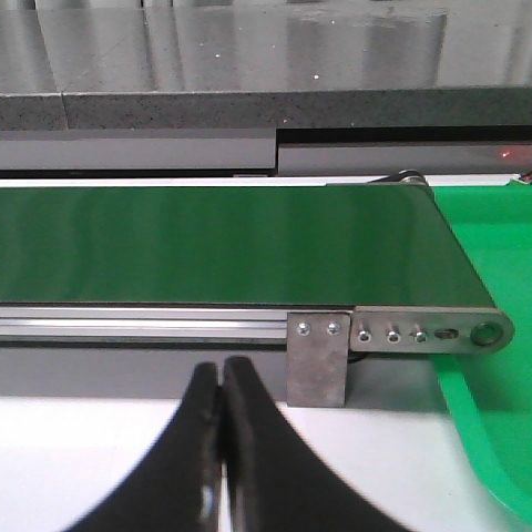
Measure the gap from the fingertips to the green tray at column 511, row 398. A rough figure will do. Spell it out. Two hundred sixty-six millimetres.
